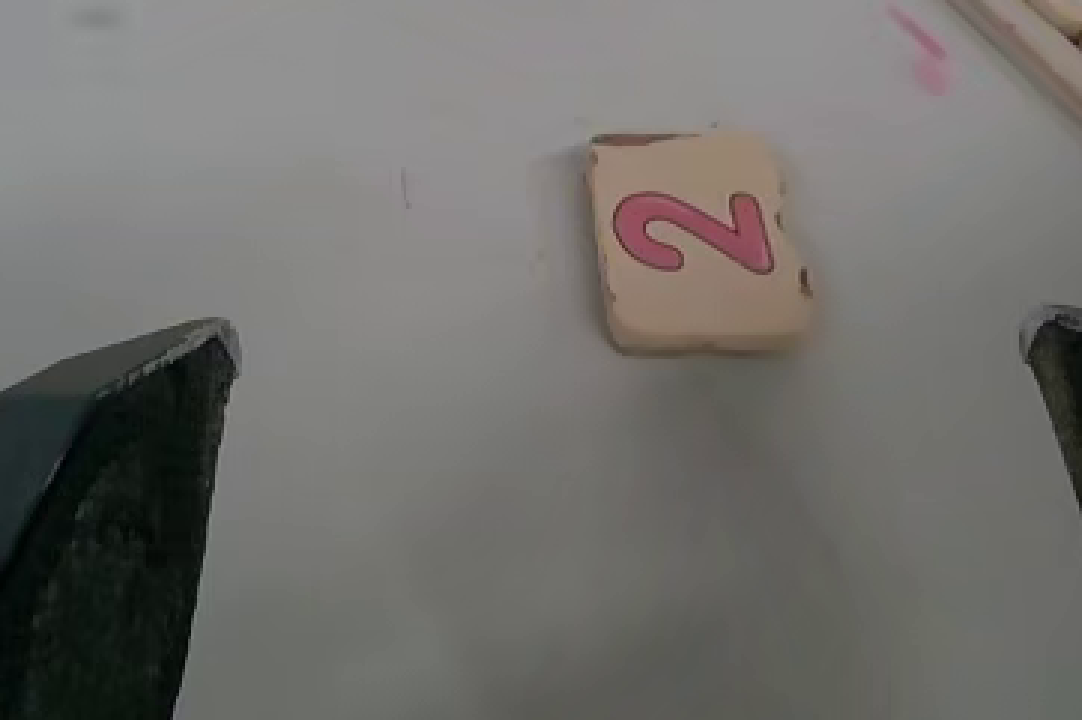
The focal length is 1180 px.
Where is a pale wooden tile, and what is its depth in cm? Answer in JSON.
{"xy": [700, 270], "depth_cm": 15.4}
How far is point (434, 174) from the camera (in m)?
0.16
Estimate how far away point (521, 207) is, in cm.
16.2
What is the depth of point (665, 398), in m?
0.14
